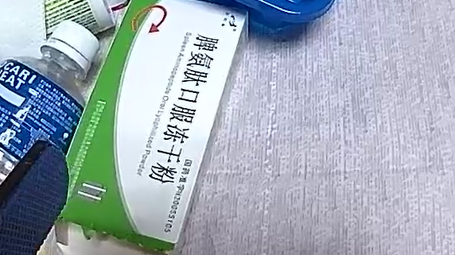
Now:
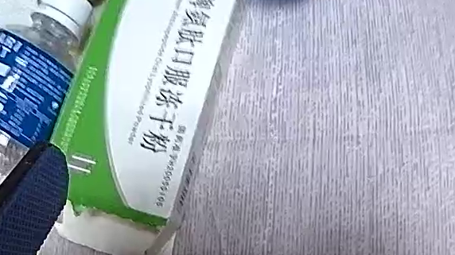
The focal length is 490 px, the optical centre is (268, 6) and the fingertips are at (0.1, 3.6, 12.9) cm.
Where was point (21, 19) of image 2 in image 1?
[31, 51]
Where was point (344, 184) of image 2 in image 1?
[331, 216]
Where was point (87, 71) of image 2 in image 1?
[96, 105]
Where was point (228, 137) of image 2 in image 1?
[226, 170]
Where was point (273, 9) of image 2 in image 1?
[268, 52]
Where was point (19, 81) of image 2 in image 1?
[32, 111]
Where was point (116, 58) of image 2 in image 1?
[124, 93]
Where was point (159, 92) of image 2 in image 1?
[166, 127]
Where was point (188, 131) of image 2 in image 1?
[194, 165]
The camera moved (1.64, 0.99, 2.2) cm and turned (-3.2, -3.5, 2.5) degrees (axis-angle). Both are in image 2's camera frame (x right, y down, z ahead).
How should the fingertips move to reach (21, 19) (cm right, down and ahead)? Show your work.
Same point in image 1: (31, 51)
Lens distortion: significant, but it mostly cancels in the depth
With the camera's turn undone = (31, 51) rotated by (3.2, 3.5, -2.5) degrees = (69, 32)
Parallax in x = 69 - 21 = 48 px
Pixels from centre = 69 - 268 = -199 px
Depth = (focal length * move right - pixels from centre * move ahead) / parallax = (490 * 1.64 - (-199) * 2.2) / 48 = (803.6 - (-437.8)) / 48 = 1241.4 / 48 = 25.9 cm
Right of the camera ~ -14.3 cm
Down from the camera ~ 0.8 cm
From the fingertips = (right, down, depth) - fingertips = (-14.3, 0.8, 25.9) - (0.1, 3.6, 12.9) = (-14.4, -2.8, 13.0) cm
Would the fingertips close on that exact spot? no
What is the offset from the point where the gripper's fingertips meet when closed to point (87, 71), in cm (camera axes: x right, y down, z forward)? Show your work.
Same point in image 1: (96, 105)
Lens distortion: significant, but it mostly cancels in the depth
With the camera's turn undone = (96, 105) rotated by (3.2, 3.5, -2.5) degrees = (134, 82)
Parallax in x = 134 - 87 = 47 px
Pixels from centre = 134 - 268 = -134 px
Depth = (focal length * move right - pixels from centre * move ahead) / parallax = (490 * 1.64 - (-134) * 2.2) / 47 = (803.6 - (-294.8)) / 47 = 1098.4 / 47 = 23.4 cm
Right of the camera ~ -9.1 cm
Down from the camera ~ 3.3 cm
From the fingertips = (right, down, depth) - fingertips = (-9.1, 3.3, 23.4) - (0.1, 3.6, 12.9) = (-9.2, -0.3, 10.5) cm
Would the fingertips close on that exact spot? no
